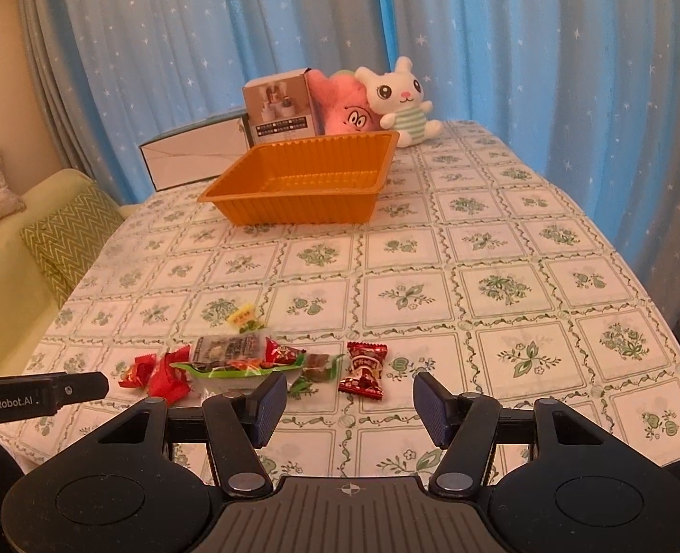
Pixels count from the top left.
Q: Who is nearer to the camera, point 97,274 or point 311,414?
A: point 311,414
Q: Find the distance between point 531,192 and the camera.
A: approximately 18.5in
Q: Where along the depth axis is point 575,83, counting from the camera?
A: approximately 25.7in
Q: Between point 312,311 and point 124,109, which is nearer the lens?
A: point 312,311
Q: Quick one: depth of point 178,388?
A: approximately 11.1in
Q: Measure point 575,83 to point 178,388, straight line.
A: approximately 40.0in
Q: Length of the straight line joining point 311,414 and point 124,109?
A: approximately 56.8in
